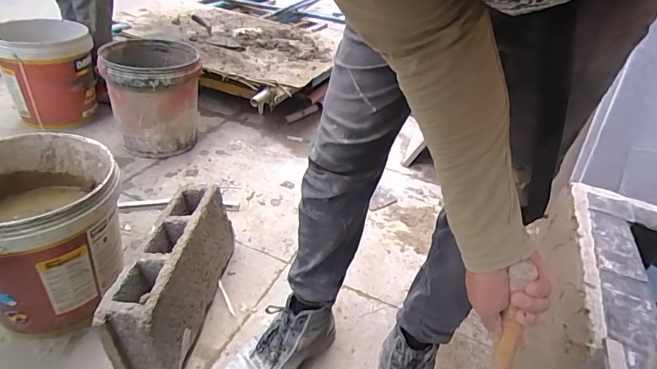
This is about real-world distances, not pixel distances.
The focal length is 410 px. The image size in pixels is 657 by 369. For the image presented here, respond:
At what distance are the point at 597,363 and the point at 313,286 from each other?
0.446m

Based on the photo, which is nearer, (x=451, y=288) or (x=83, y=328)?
(x=451, y=288)

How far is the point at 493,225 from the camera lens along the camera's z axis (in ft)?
1.500

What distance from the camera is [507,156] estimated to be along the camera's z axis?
0.442 metres

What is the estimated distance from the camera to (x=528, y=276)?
1.489ft

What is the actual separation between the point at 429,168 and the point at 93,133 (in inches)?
49.50

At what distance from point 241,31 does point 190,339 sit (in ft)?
5.281

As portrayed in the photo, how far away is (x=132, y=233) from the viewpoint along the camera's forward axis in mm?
1122

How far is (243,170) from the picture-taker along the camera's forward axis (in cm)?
143.7

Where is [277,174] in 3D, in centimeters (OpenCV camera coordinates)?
(-18.0, -3.7, 145.0)

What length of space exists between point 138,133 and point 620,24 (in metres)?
1.324

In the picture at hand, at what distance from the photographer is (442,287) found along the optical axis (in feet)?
2.165

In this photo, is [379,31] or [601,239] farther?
[601,239]

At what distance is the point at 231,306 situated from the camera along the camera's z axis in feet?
3.135

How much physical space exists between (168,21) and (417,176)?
1.491m

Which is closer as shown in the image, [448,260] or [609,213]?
[448,260]

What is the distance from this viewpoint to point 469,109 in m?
0.406

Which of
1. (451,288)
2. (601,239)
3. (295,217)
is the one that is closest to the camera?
(451,288)

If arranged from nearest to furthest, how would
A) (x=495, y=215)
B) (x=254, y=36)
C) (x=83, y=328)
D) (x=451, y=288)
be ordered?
(x=495, y=215) → (x=451, y=288) → (x=83, y=328) → (x=254, y=36)

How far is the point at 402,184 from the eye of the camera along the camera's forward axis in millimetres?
1466

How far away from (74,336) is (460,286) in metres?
0.784

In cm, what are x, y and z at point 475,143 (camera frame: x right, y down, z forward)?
(15.0, -4.2, 42.2)

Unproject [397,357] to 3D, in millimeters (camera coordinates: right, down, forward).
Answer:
(123, 311, 747)
